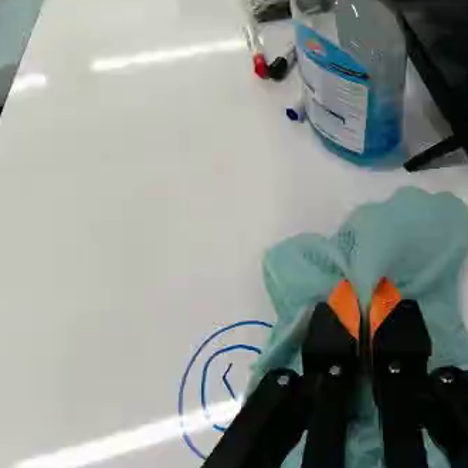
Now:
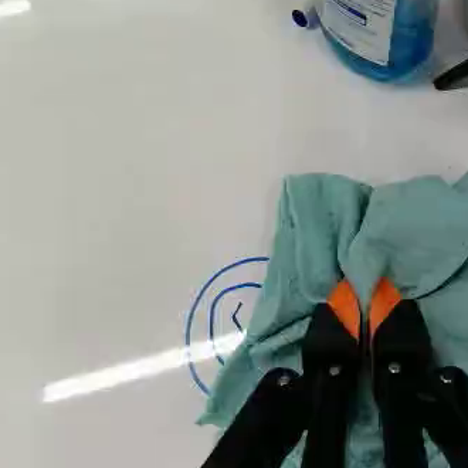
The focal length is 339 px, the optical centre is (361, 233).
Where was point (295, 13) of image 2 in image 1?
[288, 110]
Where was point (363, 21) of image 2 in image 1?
[342, 121]
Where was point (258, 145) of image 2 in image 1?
[253, 220]
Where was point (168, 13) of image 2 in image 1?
[181, 110]
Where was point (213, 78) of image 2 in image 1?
[217, 164]
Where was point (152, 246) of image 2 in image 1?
[154, 311]
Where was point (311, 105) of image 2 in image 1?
[300, 186]
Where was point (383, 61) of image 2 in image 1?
[360, 150]
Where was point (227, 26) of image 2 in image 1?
[231, 120]
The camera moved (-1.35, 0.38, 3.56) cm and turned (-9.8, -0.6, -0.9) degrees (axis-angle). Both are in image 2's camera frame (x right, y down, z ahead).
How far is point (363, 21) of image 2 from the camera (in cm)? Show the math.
In image 1: (342, 121)
Lens distortion: small
Without the rotation = (342, 121) rotated by (9.8, 0.6, 0.9) degrees = (347, 52)
Disparity in y = 52 - 21 = 31 px
Pixels from centre = 52 - 233 = -181 px
Depth = (focal length * move down - pixels from centre * move ahead) / disparity = (339 * 0.38 - (-181) * 3.56) / 31 = (128.82 - (-644.36)) / 31 = 773.18 / 31 = 24.9 cm
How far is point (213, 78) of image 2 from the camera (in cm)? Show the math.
In image 1: (217, 164)
Lens distortion: small
Without the rotation = (217, 164) rotated by (9.8, 0.6, 0.9) degrees = (215, 99)
Disparity in y = 99 - 78 = 21 px
Pixels from centre = 99 - 233 = -134 px
Depth = (focal length * move down - pixels from centre * move ahead) / disparity = (339 * 0.38 - (-134) * 3.56) / 21 = (128.82 - (-477.04)) / 21 = 605.86 / 21 = 28.9 cm
